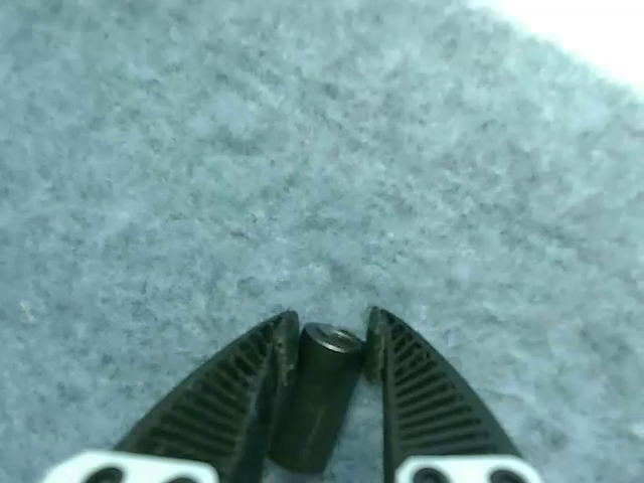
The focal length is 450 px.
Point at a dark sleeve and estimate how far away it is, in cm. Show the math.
Location: (320, 404)
Edges: (290, 392), (347, 408)
Span in pixels = sqrt((347 - 290)^2 + (408 - 392)^2) = 59 px
Real span: about 1.5 cm
Distance = focal length * real span / span in pixels = 450 * 1.5 / 59 = 11.4 cm
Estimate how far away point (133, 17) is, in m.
0.120
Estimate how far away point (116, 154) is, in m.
0.125
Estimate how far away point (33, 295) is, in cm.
13.4
